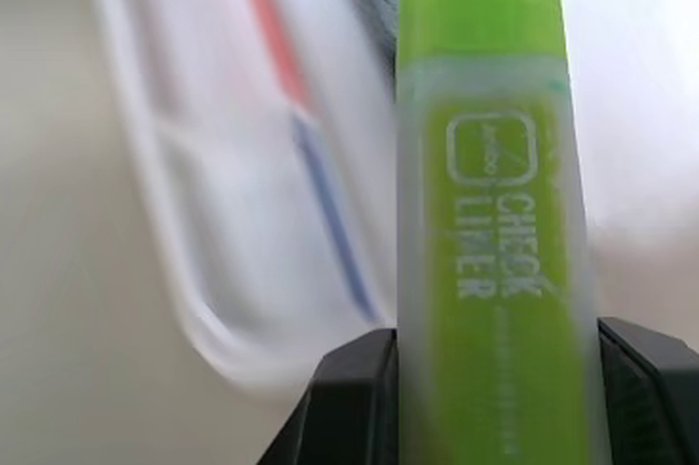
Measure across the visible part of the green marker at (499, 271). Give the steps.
Real size ≈ 2.3 cm
Edges: (399, 276), (587, 267)
Size in pixels = sqrt((587 - 399)^2 + (276 - 267)^2) = 188 px
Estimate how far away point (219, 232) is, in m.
0.172
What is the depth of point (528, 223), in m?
0.090
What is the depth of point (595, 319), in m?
0.090
